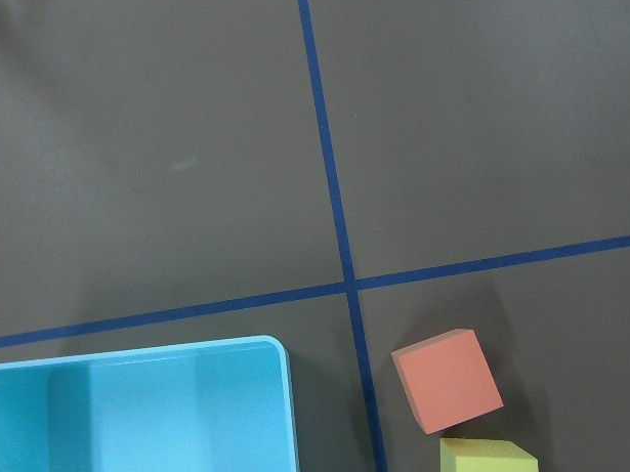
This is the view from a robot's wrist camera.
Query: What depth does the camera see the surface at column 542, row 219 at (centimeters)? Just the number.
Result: 44.6
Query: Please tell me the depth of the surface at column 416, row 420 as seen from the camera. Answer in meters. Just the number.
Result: 0.422
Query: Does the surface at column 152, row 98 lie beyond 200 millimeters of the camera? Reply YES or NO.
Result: YES
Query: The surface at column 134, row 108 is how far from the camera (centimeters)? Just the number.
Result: 48.5
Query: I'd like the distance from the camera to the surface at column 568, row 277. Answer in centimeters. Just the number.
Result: 43.6
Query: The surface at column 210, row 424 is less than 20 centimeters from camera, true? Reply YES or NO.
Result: NO
